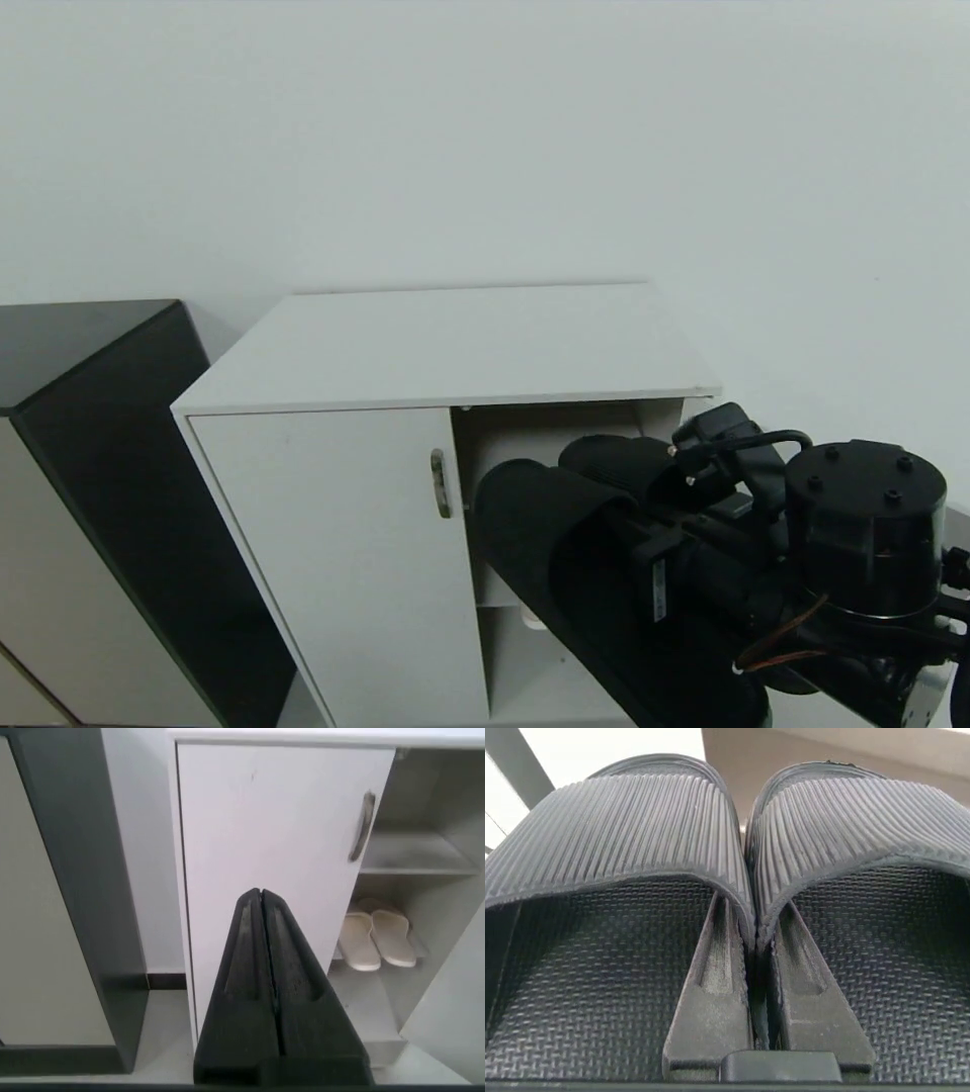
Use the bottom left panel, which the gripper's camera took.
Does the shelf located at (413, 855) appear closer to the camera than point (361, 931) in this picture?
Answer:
yes
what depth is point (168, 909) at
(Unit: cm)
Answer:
Roughly 83.6 cm from the viewpoint.
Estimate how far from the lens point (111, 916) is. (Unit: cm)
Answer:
Point (111, 916) sits about 64.3 cm away.
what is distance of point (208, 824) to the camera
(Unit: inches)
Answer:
The camera is 16.0 in from point (208, 824).
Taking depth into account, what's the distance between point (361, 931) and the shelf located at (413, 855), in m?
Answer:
It comes to 0.195 m.
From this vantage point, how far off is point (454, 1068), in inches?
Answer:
Its depth is about 27.9 in.
